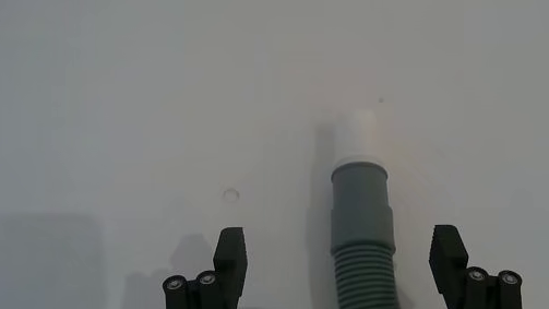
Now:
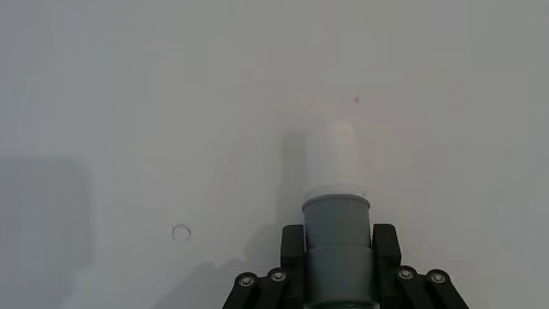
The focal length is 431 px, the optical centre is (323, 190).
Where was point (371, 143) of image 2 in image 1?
[390, 135]
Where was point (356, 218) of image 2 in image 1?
[374, 180]
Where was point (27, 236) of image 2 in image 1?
[110, 192]
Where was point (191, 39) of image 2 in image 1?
[248, 53]
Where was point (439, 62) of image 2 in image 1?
[448, 76]
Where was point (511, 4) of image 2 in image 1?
[509, 34]
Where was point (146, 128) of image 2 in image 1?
[209, 116]
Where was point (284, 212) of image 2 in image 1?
[316, 185]
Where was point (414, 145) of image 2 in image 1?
[425, 138]
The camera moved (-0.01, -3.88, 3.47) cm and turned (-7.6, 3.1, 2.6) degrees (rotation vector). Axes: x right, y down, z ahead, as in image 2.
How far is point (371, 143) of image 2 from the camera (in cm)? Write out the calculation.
Same point in image 1: (390, 135)
Lens distortion: small
With the camera's turn undone = (390, 135) rotated by (7.6, -3.1, -2.6) degrees = (364, 74)
Disparity in y = 74 − 143 = -69 px
Pixels from centre = 74 − 190 = -116 px
Depth = (focal length × move down − pixels from centre × move ahead) / disparity = (431 × (-3.88) − (-116) × 3.47) / (-69) = (-1672.28 − (-402.52)) / (-69) = -1269.76 / (-69) = 18.4 cm
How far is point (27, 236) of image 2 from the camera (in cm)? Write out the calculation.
Same point in image 1: (110, 192)
Lens distortion: small
With the camera's turn undone = (110, 192) rotated by (7.6, -3.1, -2.6) degrees = (78, 144)
Disparity in y = 144 − 236 = -92 px
Pixels from centre = 144 − 190 = -46 px
Depth = (focal length × move down − pixels from centre × move ahead) / disparity = (431 × (-3.88) − (-46) × 3.47) / (-92) = (-1672.28 − (-159.62)) / (-92) = -1512.66 / (-92) = 16.4 cm
